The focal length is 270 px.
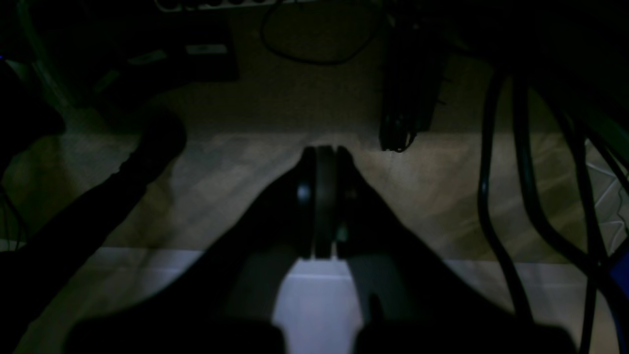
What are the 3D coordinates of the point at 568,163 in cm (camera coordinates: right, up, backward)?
(51.7, 3.3, -54.8)

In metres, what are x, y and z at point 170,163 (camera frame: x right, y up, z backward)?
(-0.369, 0.041, -0.660)

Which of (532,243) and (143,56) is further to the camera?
(532,243)

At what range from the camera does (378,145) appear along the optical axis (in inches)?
22.41

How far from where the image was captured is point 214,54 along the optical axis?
477 millimetres

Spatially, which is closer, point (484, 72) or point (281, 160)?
point (484, 72)

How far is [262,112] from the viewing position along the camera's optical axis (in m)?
0.551

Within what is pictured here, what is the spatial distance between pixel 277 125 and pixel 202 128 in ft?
0.560

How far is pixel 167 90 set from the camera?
1.740ft

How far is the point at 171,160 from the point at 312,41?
42.0cm

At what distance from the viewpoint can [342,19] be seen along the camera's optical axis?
424mm

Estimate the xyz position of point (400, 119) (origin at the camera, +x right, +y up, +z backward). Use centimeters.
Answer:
(15.2, 11.3, -50.2)

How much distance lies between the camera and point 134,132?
614 millimetres

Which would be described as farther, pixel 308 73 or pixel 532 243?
pixel 532 243

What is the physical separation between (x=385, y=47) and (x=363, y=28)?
4.8cm

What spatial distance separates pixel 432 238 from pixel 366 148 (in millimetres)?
344

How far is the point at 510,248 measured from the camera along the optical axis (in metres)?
0.712

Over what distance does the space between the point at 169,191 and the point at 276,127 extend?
0.379 metres

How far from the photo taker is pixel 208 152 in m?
0.630

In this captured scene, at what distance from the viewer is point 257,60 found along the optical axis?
0.482m

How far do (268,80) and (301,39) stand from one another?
0.099 m
